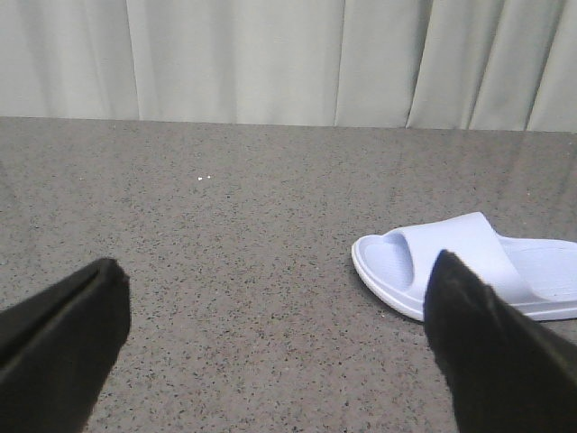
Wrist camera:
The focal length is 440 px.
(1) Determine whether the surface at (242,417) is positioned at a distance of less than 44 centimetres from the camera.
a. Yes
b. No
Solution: a
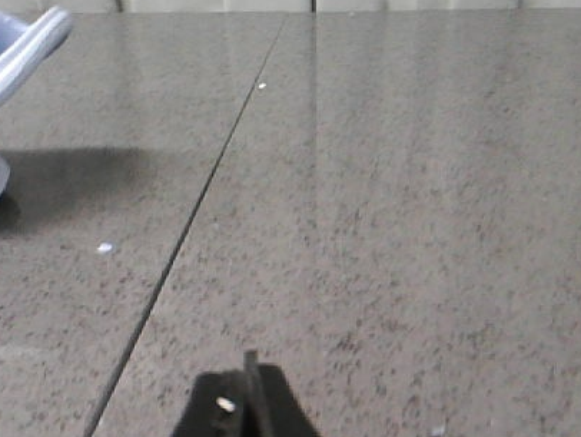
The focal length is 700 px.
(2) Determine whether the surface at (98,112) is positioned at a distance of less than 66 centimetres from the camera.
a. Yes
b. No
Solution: a
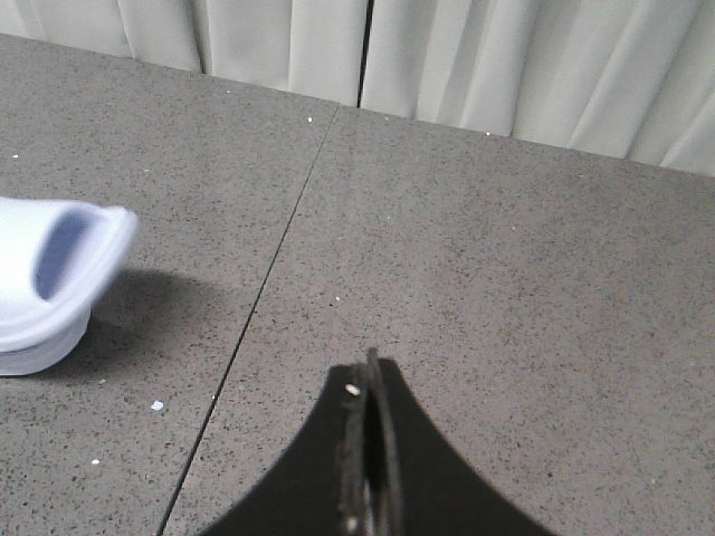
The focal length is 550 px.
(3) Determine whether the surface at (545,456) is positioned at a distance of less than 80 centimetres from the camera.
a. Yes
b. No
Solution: a
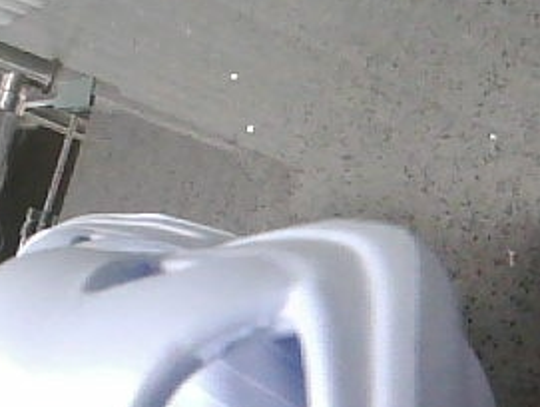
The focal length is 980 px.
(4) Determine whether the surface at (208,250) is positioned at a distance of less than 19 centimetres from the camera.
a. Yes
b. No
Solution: a
